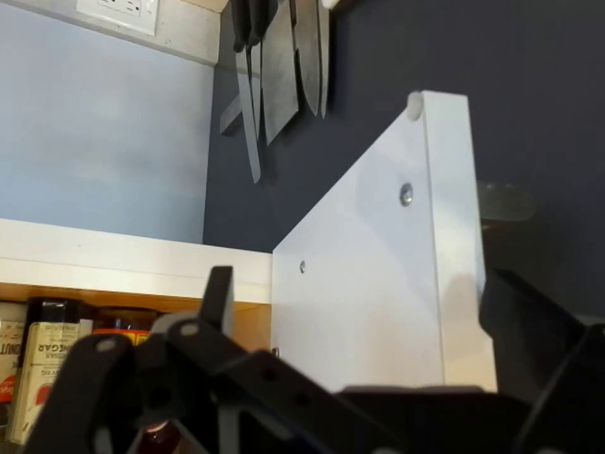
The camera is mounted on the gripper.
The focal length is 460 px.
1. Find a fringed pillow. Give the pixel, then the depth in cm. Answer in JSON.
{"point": null, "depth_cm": null}
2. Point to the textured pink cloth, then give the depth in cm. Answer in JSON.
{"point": null, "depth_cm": null}
